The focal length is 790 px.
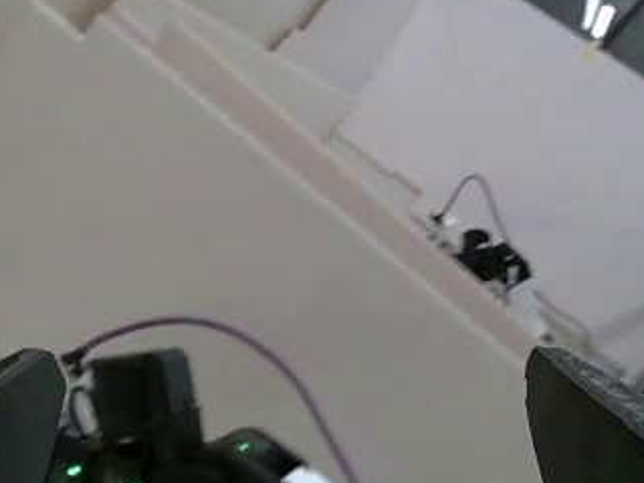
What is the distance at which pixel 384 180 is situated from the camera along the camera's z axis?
213.4cm

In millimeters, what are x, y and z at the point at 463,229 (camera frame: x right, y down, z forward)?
(373, -31, 2092)

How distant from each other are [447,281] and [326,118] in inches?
48.72

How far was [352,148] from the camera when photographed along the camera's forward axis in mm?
2160

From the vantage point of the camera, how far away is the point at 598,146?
2.03m

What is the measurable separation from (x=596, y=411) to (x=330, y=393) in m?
0.72

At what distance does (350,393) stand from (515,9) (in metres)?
1.55

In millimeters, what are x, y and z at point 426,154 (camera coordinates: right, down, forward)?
(278, -228, 2110)

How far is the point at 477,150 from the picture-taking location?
2.08 m

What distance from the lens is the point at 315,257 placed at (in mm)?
825

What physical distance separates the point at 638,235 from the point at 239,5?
119.1cm

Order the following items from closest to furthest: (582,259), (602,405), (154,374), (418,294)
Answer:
(602,405) → (154,374) → (418,294) → (582,259)

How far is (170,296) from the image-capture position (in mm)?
865

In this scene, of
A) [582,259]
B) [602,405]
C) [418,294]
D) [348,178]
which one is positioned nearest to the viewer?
[602,405]

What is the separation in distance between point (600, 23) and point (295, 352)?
145.94 inches

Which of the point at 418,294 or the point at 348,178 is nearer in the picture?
the point at 418,294

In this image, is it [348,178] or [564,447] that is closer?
[564,447]

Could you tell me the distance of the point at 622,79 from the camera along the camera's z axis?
6.628ft

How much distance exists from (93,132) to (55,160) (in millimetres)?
58

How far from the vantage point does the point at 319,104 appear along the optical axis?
6.305 ft

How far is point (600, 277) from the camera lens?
2016mm

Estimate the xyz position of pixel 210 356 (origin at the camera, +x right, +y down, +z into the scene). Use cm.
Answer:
(-12.1, 12.6, 85.6)
